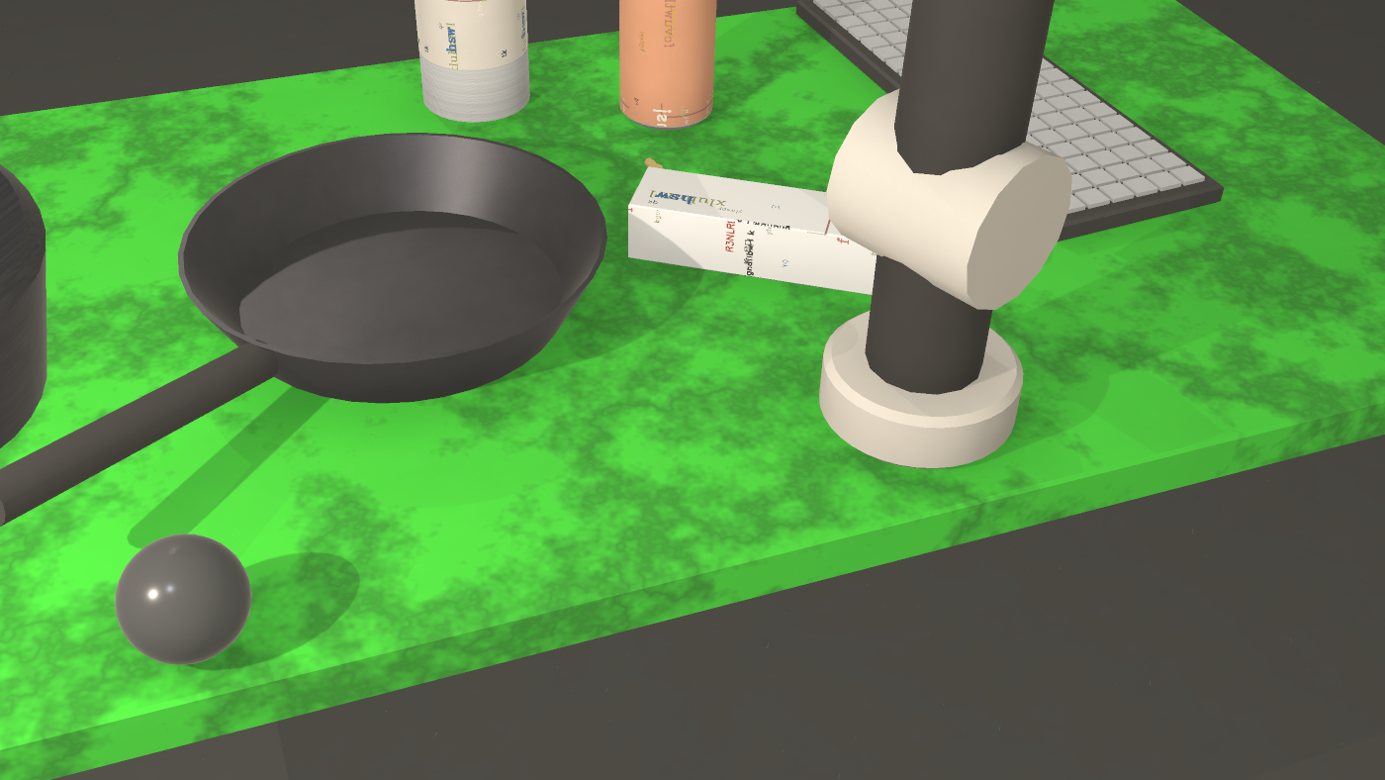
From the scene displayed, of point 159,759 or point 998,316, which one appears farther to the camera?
point 159,759

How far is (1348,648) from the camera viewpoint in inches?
59.61

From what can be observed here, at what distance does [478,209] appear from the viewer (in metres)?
0.962

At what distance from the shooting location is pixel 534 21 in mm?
2581

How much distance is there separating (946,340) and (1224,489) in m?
1.050

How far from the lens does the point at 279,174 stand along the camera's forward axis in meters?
0.931

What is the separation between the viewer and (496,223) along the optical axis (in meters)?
0.959

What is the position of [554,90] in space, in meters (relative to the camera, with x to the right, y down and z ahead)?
(-0.100, -0.217, 1.108)

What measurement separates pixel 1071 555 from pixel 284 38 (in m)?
1.586

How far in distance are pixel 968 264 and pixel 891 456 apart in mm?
128

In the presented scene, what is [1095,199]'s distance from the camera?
0.976 m

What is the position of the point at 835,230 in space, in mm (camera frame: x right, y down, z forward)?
(84, -94, 899)

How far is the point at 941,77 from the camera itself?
0.683m

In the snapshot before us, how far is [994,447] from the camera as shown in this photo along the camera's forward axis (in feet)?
2.615

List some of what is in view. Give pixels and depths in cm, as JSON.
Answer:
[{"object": "ball", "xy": [183, 599], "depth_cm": 64.1}, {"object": "box", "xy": [744, 231], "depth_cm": 90.7}]

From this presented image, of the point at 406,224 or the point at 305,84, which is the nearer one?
the point at 406,224

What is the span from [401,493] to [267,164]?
0.890ft

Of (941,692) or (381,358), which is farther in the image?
(941,692)
